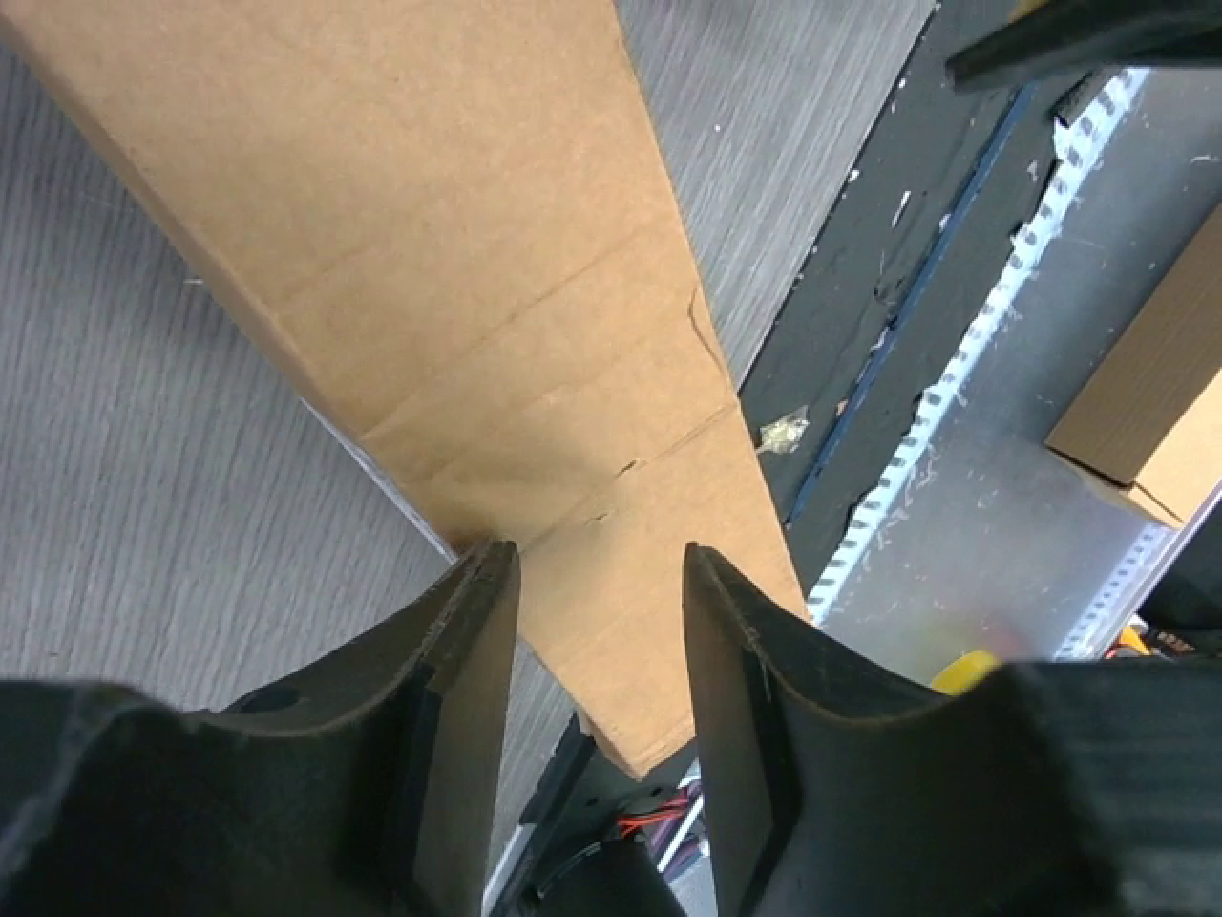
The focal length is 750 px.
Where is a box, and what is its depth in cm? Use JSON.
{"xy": [417, 191], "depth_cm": 11.0}
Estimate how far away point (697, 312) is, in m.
0.149
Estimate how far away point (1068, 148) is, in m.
0.296
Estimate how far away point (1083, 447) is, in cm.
39.0
